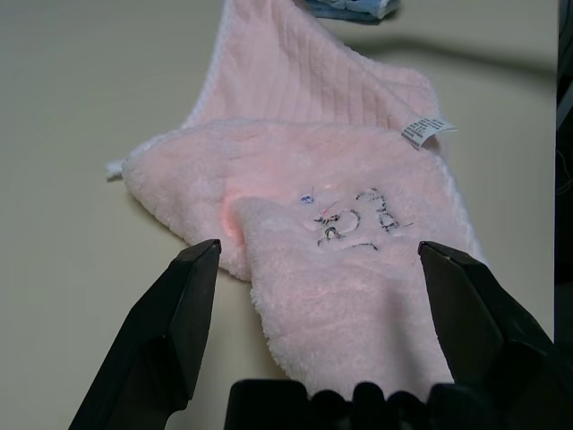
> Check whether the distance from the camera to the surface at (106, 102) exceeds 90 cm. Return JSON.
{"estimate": false}
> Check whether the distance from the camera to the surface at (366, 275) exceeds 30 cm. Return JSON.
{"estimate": false}
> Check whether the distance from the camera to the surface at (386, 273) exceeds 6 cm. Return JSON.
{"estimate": true}
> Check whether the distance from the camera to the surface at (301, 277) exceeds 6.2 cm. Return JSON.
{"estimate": true}
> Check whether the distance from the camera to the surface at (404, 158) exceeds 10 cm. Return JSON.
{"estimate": true}
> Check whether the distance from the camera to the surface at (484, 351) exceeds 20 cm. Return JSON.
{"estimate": false}
